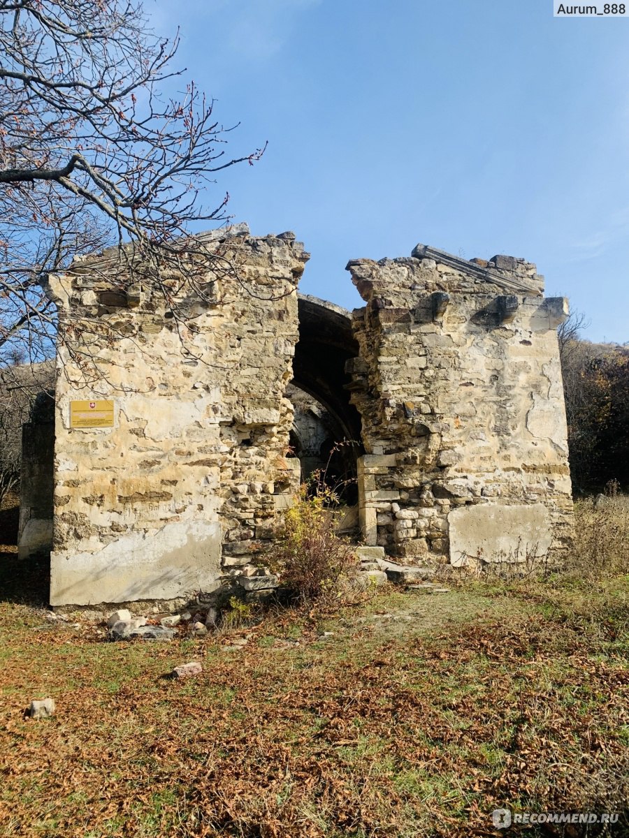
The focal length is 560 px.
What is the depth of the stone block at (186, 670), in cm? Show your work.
Endpoints: (171, 673), (202, 667)
Real span ≈ 25.4 cm
Span in the image = √((202 - 171)² + (673 - 667)²) = 32 px
Distance = focal length × real span / span in the image = 560 × 25.4 / 32 = 444.5 cm
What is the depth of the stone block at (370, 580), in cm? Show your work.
Endpoints: (354, 582), (386, 574)
Real span ≈ 38.2 cm
Span in the image = √((386 - 354)² + (582 - 574)²) = 33 px
Distance = focal length × real span / span in the image = 560 × 38.2 / 33 = 648.2 cm
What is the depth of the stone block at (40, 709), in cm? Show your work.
Endpoints: (25, 711), (55, 707)
Real span ≈ 21.1 cm
Span in the image = √((55 - 25)² + (711 - 707)²) = 30 px
Distance = focal length × real span / span in the image = 560 × 21.1 / 30 = 393.9 cm
